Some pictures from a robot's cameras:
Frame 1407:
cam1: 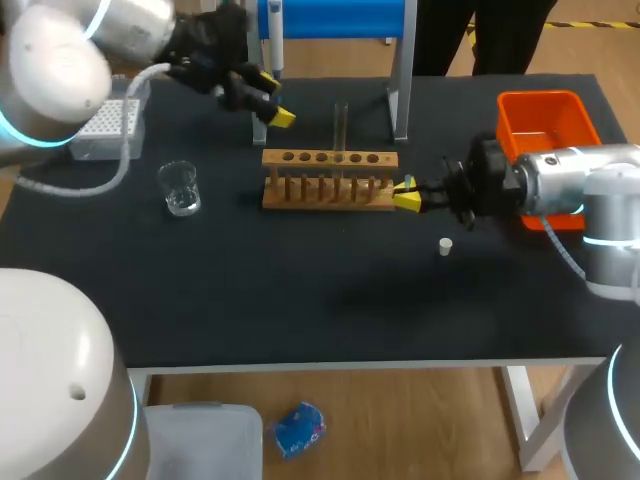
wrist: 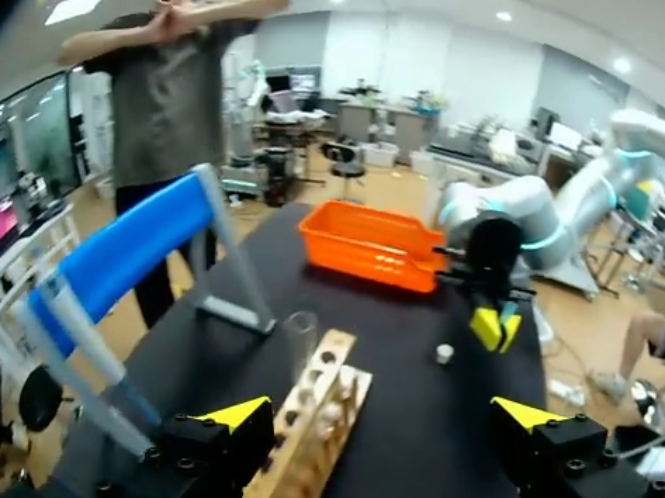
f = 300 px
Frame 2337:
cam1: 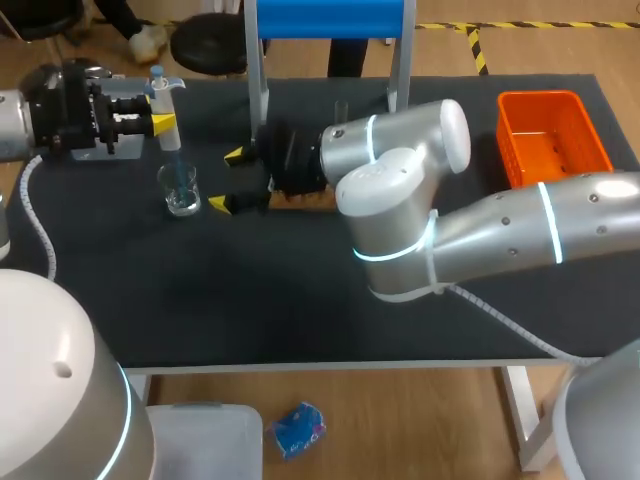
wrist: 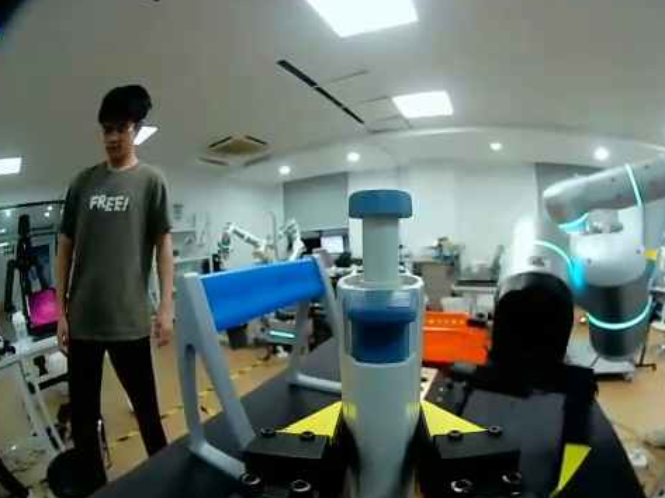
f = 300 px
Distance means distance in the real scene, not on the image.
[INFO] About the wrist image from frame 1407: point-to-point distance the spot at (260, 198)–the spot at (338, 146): 0.94 meters
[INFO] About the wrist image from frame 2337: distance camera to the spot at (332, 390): 0.54 meters
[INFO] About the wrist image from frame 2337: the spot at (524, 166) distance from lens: 4.51 meters
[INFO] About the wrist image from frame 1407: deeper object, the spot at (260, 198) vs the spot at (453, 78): the spot at (453, 78)
